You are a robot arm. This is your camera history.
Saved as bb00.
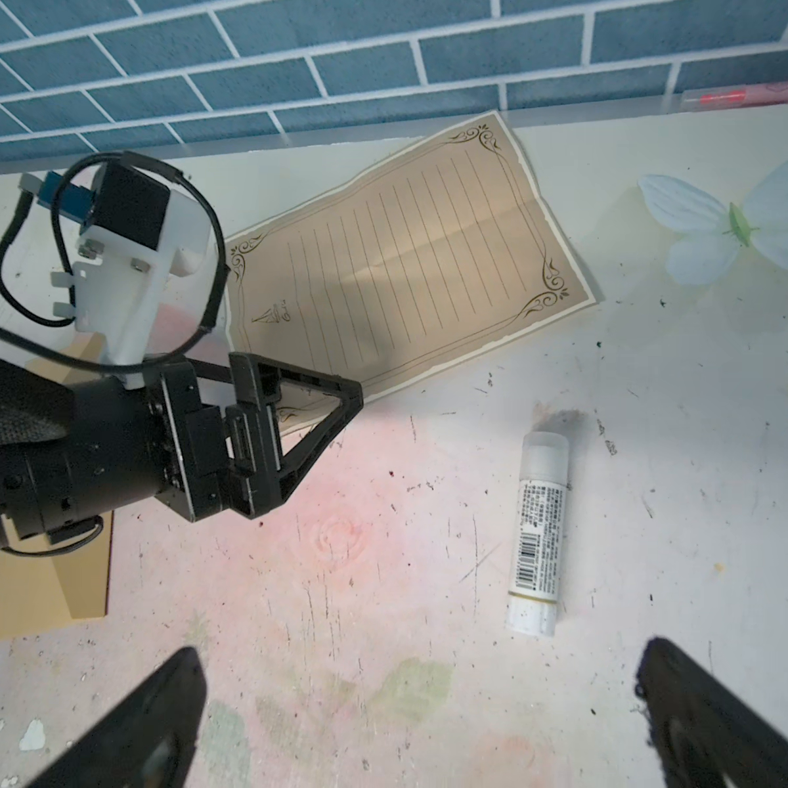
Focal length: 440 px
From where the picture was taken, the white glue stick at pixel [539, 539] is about 0.23 meters away.
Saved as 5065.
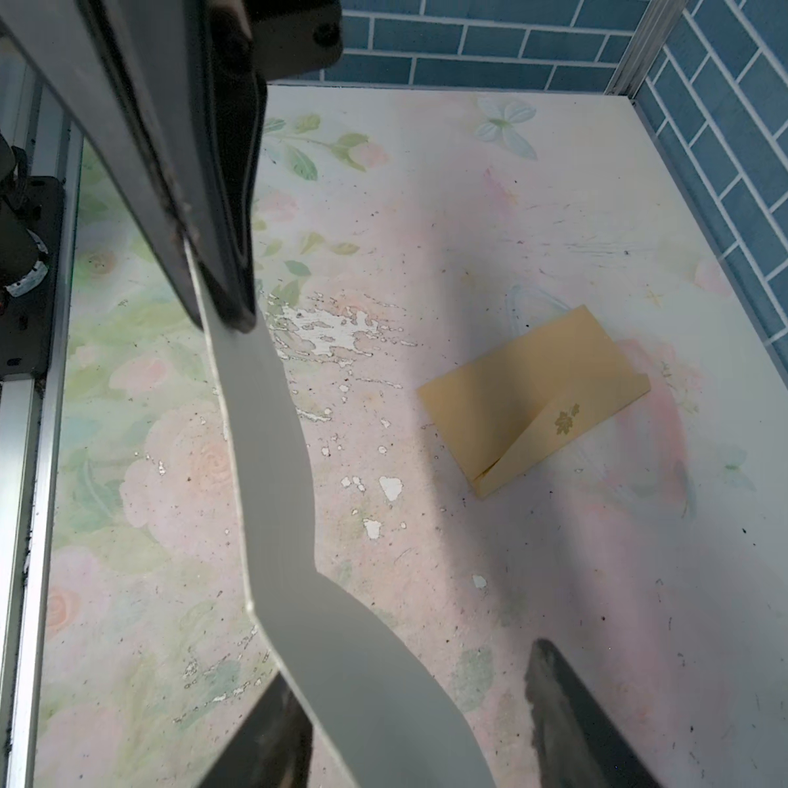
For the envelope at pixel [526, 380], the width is 0.11 meters.
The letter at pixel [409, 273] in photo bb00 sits 0.33 meters from the camera.
